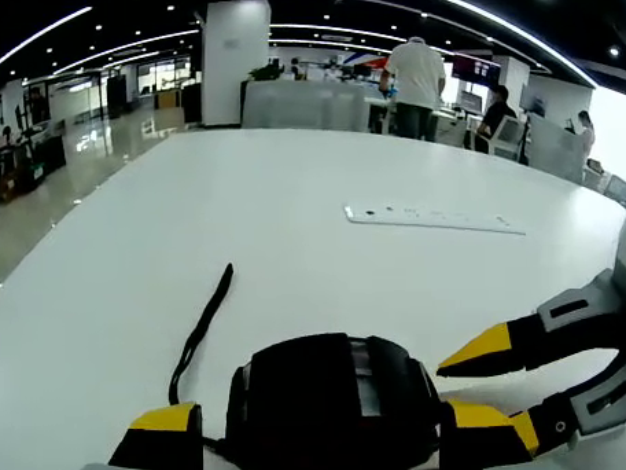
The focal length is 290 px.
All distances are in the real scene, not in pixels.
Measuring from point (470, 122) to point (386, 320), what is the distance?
3944 mm

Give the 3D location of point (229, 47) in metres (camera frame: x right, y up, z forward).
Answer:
(-1.607, 3.557, 4.531)

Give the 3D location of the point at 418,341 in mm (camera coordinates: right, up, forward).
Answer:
(78, -79, 198)

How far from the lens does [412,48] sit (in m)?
2.332

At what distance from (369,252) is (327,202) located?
0.121 m

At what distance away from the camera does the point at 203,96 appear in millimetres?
4815

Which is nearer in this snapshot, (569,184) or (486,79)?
(569,184)

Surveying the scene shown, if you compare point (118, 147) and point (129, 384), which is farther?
point (118, 147)

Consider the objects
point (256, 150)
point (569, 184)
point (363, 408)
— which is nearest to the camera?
point (363, 408)

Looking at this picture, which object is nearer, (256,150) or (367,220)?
(367,220)

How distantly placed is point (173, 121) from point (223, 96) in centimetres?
104.7

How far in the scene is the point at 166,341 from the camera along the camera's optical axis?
185 mm

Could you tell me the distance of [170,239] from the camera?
11.79 inches

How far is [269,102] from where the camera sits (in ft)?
3.271

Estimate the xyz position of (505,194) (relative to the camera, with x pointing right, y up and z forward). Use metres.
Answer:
(0.411, 0.097, 0.525)

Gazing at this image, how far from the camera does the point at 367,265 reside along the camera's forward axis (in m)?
0.278

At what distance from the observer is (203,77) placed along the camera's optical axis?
467.0cm

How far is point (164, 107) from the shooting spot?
4889 mm

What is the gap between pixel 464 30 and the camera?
4.394 meters

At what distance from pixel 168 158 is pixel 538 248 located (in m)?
0.716

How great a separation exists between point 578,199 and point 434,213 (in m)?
0.735

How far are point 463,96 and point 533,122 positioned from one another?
306.3 cm

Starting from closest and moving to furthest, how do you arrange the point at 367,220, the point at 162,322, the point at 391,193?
the point at 162,322, the point at 367,220, the point at 391,193
